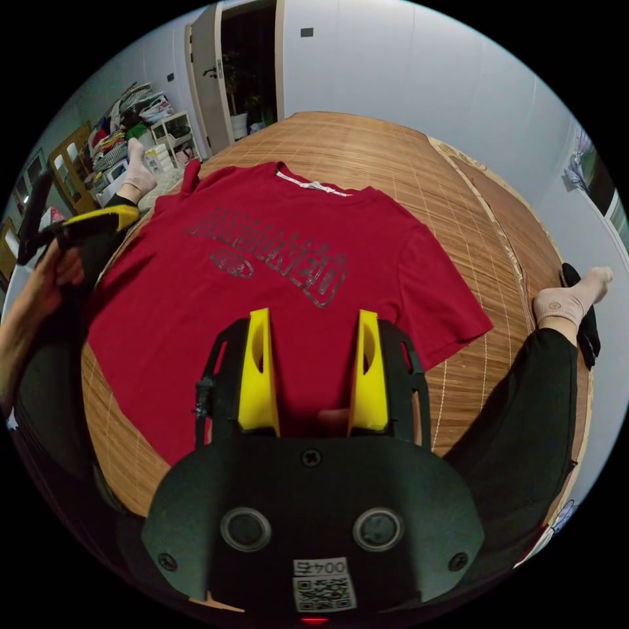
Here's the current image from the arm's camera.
What is the depth value of the spot at pixel (337, 186), in centimeters?
~32.2 centimetres
Which of the two, the spot at pixel (457, 202) or the spot at pixel (375, 228), is further from the camera?
The spot at pixel (457, 202)
Could you estimate how much farther the spot at pixel (365, 212) is from the camera than the spot at pixel (465, 354), in centimeters?
~8.7 centimetres
Could you work out the distance between the spot at pixel (170, 216) and the spot at pixel (457, 202), in centimeters?
~71.4 centimetres
How far does the spot at pixel (170, 216) lie from the point of view of this shot, in centimeters?
~27.6 centimetres
I want to know how far the spot at pixel (365, 212) is from the spot at pixel (409, 236). Answer in centimeters.
~8.8 centimetres
What's the camera's distance to the spot at pixel (409, 236), in centimeters?
~26.0 centimetres
